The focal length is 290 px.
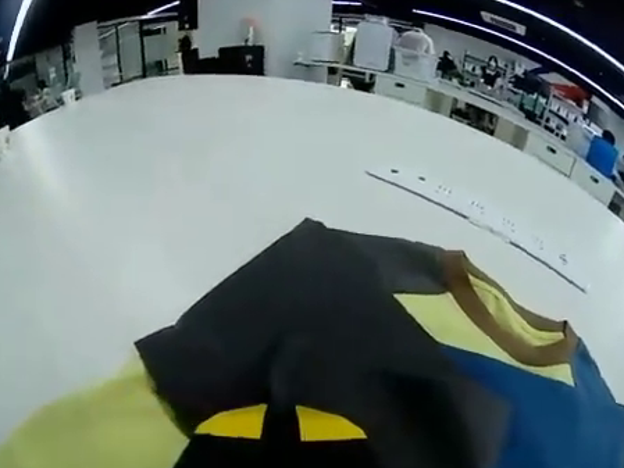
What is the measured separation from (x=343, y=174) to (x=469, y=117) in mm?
4472

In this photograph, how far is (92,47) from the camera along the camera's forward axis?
10.912 feet

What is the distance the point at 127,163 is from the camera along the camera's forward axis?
12.26 inches

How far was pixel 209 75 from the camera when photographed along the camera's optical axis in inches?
41.96

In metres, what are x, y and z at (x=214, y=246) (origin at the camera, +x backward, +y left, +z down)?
(-0.198, 0.068, 0.008)

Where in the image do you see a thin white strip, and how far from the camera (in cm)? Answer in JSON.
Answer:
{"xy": [469, 210], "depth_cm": 28.9}

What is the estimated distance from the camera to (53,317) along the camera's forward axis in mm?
128

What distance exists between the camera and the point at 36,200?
23.7cm

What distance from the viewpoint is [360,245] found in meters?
0.21

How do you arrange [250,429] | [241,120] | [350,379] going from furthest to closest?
[241,120] → [350,379] → [250,429]

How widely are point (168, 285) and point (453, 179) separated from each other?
13.74 inches

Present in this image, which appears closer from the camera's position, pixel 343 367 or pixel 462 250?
pixel 343 367

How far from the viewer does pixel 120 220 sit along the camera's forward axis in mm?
214

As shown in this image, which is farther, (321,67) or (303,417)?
(321,67)

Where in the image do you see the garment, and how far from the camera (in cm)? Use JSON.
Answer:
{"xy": [357, 331], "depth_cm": 14.8}

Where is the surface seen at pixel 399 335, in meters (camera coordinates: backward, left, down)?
(-0.148, -0.049, 0.054)

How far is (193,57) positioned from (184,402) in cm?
313.3

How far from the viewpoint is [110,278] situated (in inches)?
6.37

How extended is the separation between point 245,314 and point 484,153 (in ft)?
1.86
